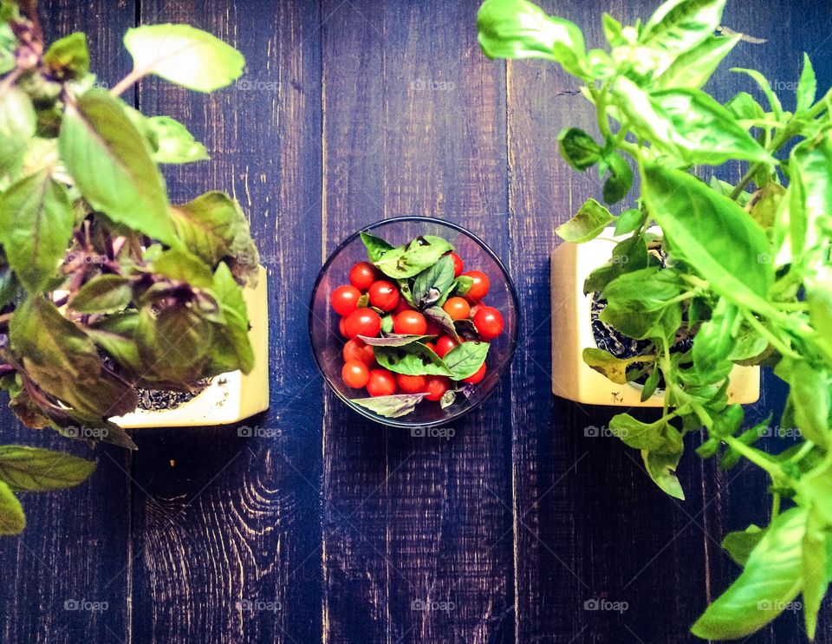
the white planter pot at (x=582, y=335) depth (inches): 25.6
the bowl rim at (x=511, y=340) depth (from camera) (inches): 27.1
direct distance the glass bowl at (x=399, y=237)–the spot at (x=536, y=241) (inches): 4.0
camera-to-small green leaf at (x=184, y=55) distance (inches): 18.4
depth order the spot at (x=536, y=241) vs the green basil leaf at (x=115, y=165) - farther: spot at (x=536, y=241)
